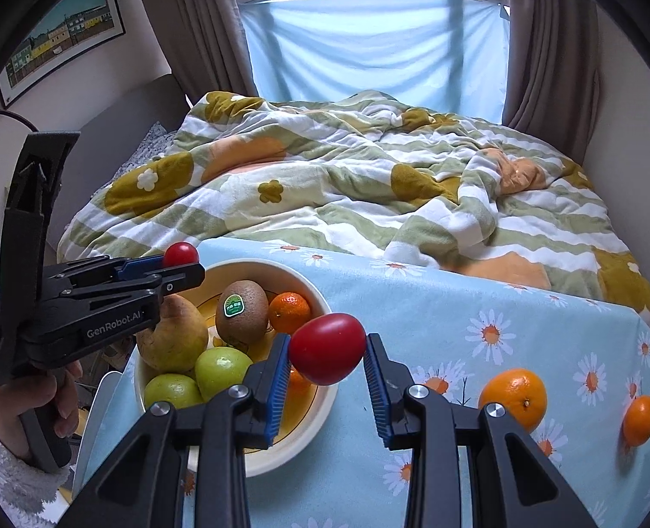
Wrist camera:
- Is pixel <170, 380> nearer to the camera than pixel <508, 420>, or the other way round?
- Pixel <508, 420>.
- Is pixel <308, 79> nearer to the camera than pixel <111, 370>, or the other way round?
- Pixel <111, 370>.
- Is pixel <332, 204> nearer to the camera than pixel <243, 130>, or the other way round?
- Pixel <332, 204>.
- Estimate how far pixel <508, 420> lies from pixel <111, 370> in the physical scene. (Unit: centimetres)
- Approximately 144.7 centimetres.
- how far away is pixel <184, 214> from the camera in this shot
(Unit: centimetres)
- Approximately 61.9 centimetres.
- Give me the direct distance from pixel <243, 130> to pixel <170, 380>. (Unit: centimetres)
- Approximately 77.1 centimetres.
